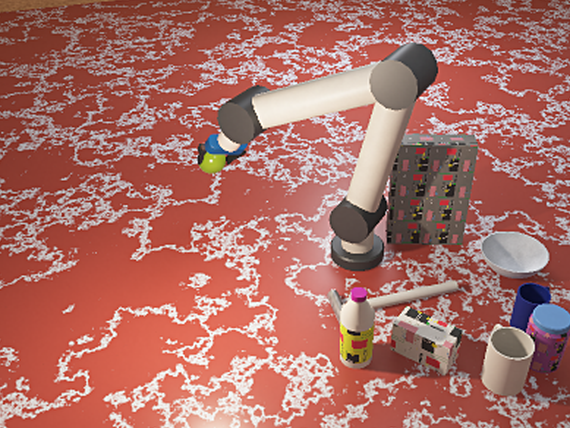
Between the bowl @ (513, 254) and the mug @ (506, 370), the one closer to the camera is the mug.
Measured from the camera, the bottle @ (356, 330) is one hundred fifteen centimetres away.
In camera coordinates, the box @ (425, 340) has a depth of one hundred seventeen centimetres.
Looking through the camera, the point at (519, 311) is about one hundred twenty-four centimetres away.
